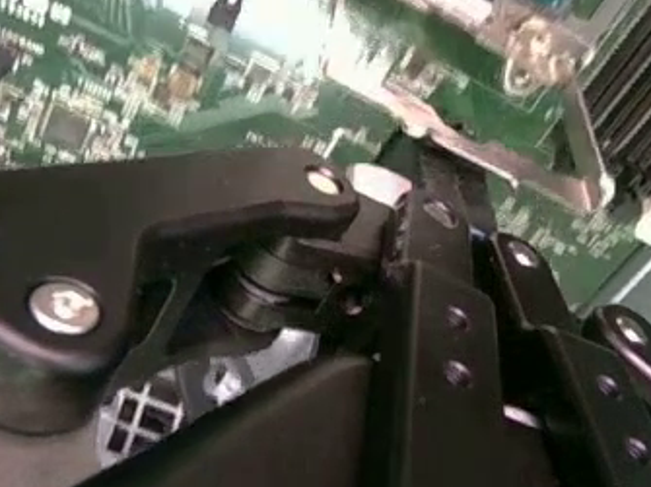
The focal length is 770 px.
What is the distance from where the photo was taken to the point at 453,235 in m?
0.119

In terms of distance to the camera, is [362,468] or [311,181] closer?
[362,468]

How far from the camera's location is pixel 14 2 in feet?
0.640

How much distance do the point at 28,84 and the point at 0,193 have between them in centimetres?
14.1

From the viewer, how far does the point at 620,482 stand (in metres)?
0.077

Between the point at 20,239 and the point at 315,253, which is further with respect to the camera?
the point at 315,253

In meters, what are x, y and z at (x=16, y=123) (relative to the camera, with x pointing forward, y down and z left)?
(0.216, -0.033, 0.085)

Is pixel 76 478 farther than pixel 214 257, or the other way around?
pixel 214 257

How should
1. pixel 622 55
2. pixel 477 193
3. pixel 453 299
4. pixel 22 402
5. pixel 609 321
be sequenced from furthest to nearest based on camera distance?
pixel 622 55 > pixel 477 193 > pixel 609 321 > pixel 453 299 > pixel 22 402

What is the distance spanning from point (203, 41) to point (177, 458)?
0.149 metres

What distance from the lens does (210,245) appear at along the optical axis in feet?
0.318

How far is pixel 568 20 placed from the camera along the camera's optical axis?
183 mm

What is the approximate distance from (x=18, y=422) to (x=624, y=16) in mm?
168

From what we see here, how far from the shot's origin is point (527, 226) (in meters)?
0.224

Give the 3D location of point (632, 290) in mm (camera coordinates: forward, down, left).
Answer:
(226, 14, -92)

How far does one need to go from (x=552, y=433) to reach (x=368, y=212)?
0.157 feet

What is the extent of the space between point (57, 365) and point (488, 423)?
0.041 metres

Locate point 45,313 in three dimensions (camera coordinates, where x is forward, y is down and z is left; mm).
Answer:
(70, 6, 24)

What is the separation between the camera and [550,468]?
86 millimetres

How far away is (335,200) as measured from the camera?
11.1cm

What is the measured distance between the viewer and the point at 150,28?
0.644ft

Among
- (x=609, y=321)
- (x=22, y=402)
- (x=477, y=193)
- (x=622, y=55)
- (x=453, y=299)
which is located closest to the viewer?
(x=22, y=402)

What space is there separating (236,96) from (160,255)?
12.4 cm
